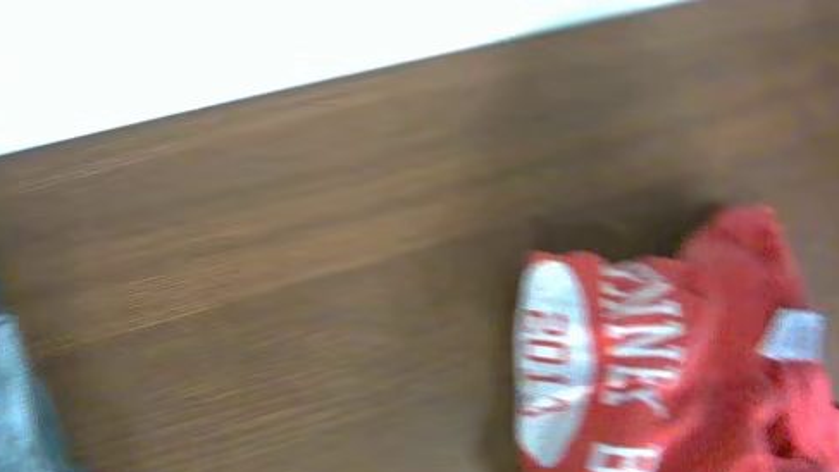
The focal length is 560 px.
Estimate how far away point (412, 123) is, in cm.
43.2
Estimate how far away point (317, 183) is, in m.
0.414
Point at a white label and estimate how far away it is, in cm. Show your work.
Position in the image: (791, 341)
Edge pixels: (790, 359), (793, 311)
Size in pixels = sqrt((793 - 790)^2 + (359 - 311)^2) = 48 px
True size ≈ 3.3 cm
Distance from the camera = focal length * true size / size in pixels = 560 * 3.3 / 48 = 38.5 cm
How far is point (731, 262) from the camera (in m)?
0.389
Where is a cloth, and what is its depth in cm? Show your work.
Position in the image: (672, 386)
Edge pixels: (515, 383), (829, 383)
Size in pixels = 829 - 515 = 314 px
True size ≈ 21.6 cm
Distance from the camera = focal length * true size / size in pixels = 560 * 21.6 / 314 = 38.5 cm
